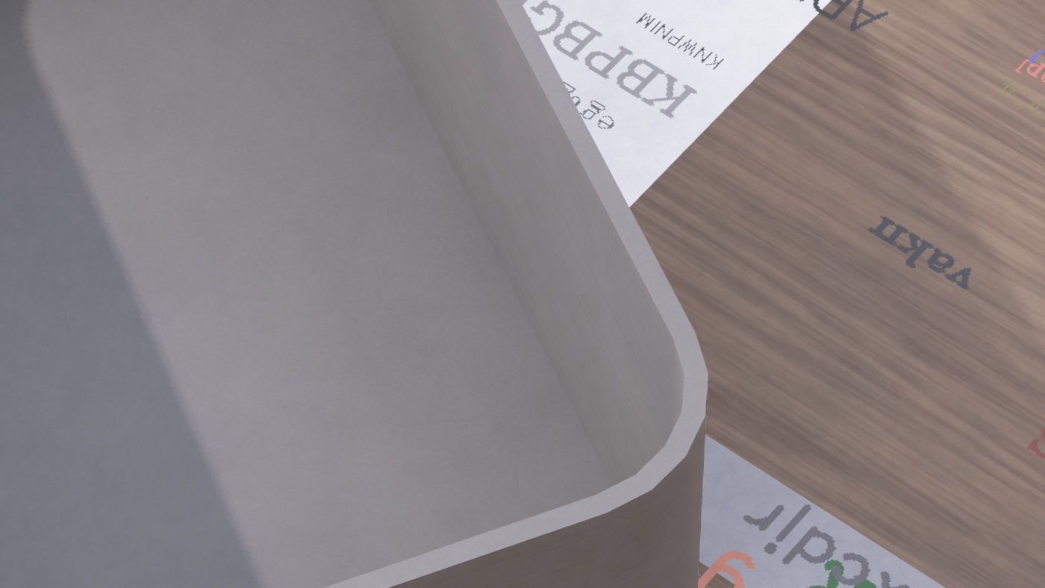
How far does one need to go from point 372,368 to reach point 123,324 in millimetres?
54

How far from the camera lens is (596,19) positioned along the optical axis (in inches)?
37.28

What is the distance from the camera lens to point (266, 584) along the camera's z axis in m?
0.857

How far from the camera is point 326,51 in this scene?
93.8cm

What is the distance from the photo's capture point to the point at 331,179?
91.7 centimetres

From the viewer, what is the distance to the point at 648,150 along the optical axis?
92.5 cm

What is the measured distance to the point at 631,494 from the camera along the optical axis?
765mm

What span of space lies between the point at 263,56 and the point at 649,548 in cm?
20.1

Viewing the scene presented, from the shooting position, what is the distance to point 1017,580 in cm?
86.0

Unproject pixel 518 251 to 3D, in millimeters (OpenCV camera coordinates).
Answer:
(-1, -9, 884)

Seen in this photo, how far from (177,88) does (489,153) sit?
8.7cm

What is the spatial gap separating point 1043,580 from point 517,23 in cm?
15.5

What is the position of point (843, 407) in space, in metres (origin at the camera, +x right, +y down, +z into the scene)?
(0.066, 0.023, 0.885)

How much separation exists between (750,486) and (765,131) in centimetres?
9.2

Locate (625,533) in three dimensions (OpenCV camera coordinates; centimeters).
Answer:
(1.9, 4.3, 77.2)

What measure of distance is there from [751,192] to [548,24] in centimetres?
6.4

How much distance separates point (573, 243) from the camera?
835mm

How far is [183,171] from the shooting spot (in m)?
0.919
